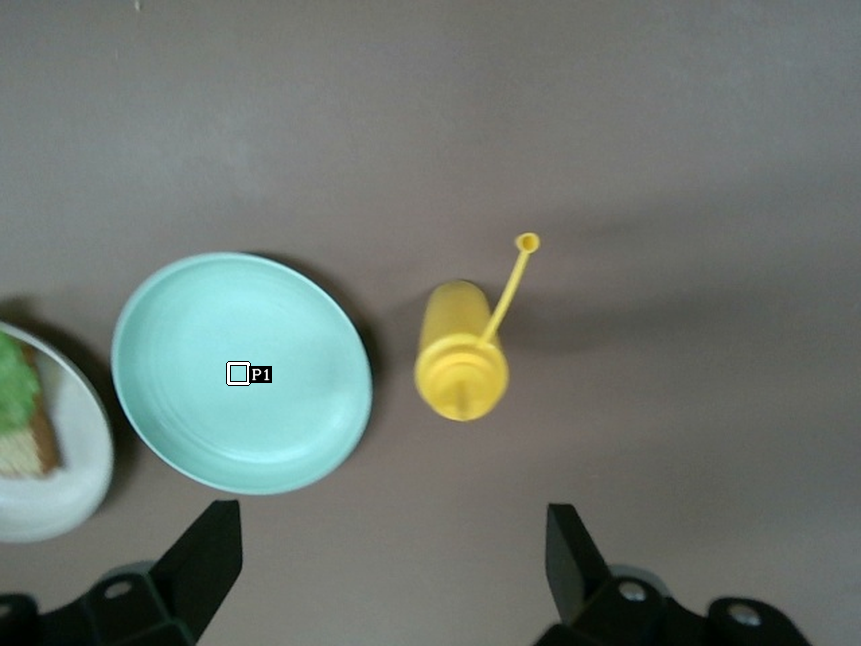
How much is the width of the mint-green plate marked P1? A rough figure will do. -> 0.20m
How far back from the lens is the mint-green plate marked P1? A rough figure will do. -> 0.42m
